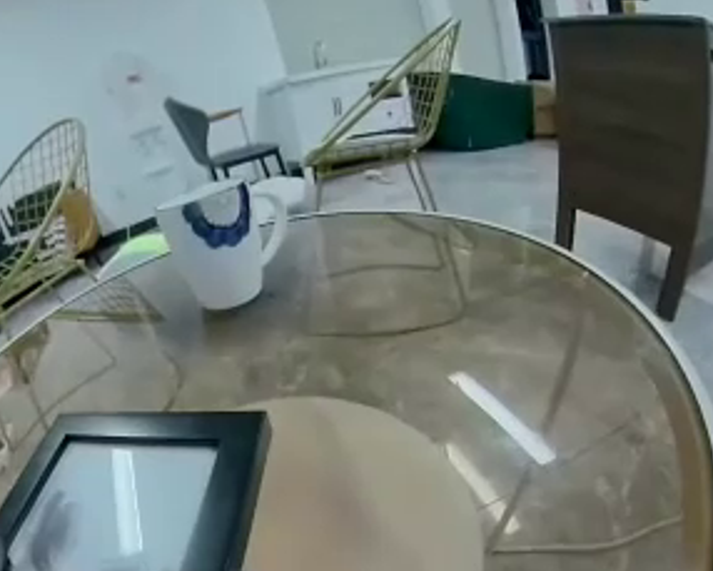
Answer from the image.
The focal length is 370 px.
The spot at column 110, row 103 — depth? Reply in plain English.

From where the picture was taken, the spot at column 110, row 103 is about 2.3 m away.

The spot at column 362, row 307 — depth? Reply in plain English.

From where the picture was taken, the spot at column 362, row 307 is about 0.5 m away.

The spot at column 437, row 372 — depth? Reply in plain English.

From where the picture was taken, the spot at column 437, row 372 is about 0.5 m away.

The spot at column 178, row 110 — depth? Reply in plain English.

From where the picture was taken, the spot at column 178, row 110 is about 1.7 m away.

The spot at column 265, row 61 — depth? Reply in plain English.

From where the picture was taken, the spot at column 265, row 61 is about 2.9 m away.

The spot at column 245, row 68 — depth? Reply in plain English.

From where the picture was taken, the spot at column 245, row 68 is about 2.8 m away.

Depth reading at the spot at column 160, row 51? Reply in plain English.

The depth of the spot at column 160, row 51 is 2.4 m.

